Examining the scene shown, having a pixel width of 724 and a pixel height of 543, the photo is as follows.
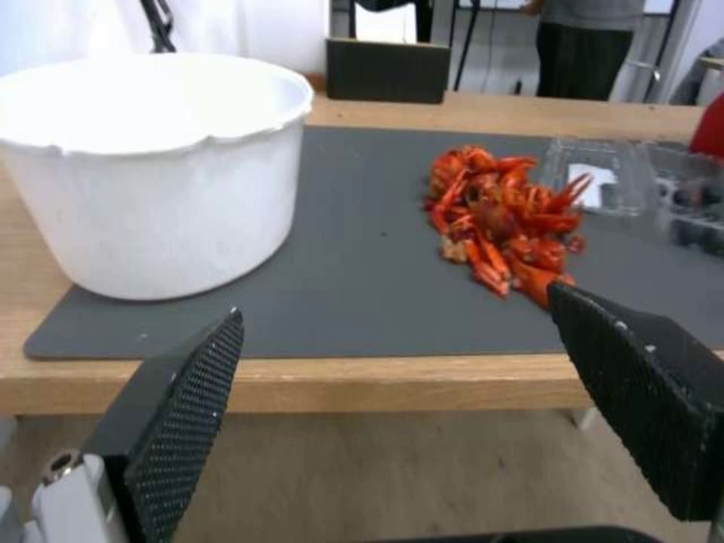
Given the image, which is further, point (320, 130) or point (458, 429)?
point (458, 429)

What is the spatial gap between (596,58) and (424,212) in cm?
108.2

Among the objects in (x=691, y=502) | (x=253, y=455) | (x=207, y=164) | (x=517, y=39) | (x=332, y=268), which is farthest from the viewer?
(x=517, y=39)

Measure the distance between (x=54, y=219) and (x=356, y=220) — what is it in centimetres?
22.0

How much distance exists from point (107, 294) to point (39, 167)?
7.1 centimetres

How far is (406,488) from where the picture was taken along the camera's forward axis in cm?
87.7

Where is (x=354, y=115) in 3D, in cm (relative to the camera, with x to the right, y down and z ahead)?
(-1.3, -19.5, 60.5)

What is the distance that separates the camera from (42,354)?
0.688 ft

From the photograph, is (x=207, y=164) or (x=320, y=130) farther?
(x=320, y=130)

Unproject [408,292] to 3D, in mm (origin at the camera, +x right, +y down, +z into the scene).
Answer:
(34, 11, 275)

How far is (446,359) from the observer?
0.23 metres

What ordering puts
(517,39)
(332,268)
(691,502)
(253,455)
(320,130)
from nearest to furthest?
(691,502) < (332,268) < (320,130) < (253,455) < (517,39)

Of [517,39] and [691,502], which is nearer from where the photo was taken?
[691,502]

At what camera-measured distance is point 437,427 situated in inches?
43.14

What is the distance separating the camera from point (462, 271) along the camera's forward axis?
11.81 inches

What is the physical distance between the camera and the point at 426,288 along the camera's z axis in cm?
28.1

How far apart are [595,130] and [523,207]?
17.23 inches

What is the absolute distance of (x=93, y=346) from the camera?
0.712ft

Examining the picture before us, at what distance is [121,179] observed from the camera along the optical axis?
0.20m

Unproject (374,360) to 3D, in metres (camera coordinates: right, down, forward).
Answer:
(0.008, 0.041, 0.228)

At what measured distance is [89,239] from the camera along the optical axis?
0.22 meters

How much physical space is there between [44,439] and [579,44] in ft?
5.74

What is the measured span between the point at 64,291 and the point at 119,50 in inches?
25.85
